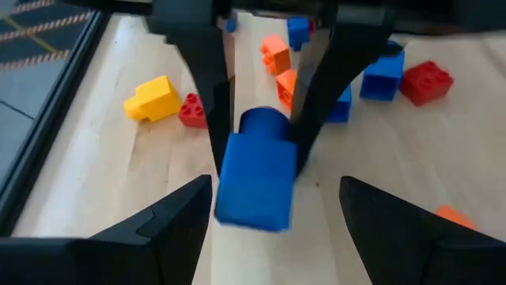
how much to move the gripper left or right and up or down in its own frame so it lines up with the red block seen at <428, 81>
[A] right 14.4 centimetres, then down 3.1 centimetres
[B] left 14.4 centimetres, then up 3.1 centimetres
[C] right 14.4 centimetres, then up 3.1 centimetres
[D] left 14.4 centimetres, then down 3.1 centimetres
C
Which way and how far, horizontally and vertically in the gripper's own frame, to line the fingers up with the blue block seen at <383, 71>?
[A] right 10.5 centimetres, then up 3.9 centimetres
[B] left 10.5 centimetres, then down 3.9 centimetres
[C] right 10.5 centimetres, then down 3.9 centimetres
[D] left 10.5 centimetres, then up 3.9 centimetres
A
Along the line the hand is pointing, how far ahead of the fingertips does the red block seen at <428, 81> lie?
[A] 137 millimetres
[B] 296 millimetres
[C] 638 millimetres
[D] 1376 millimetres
A
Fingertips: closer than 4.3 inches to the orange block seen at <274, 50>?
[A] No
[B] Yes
A
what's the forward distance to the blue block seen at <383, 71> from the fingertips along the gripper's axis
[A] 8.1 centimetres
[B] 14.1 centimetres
B
